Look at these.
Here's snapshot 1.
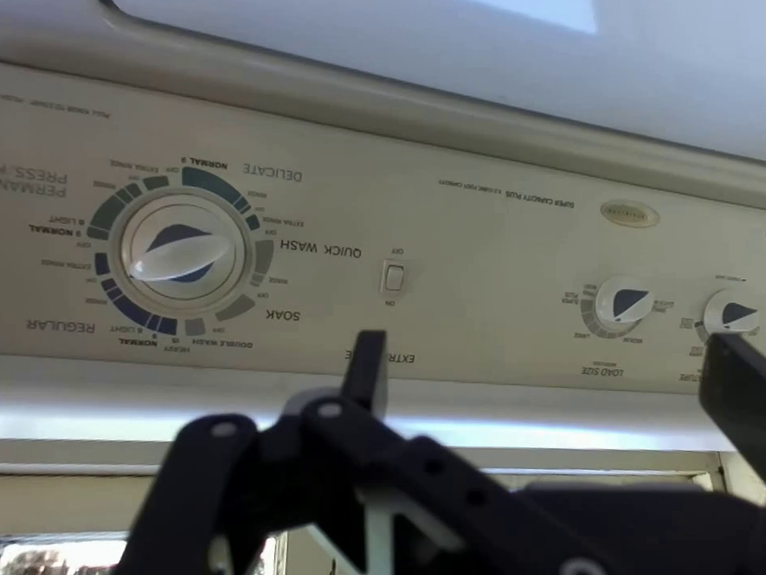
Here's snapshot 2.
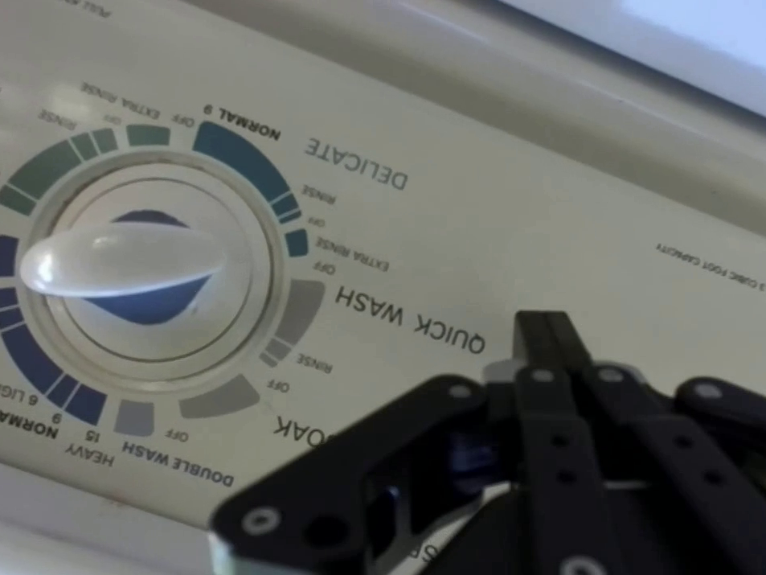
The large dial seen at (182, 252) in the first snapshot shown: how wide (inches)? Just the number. 3.5
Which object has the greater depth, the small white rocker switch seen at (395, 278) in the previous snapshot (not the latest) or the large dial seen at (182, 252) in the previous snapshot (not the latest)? small white rocker switch
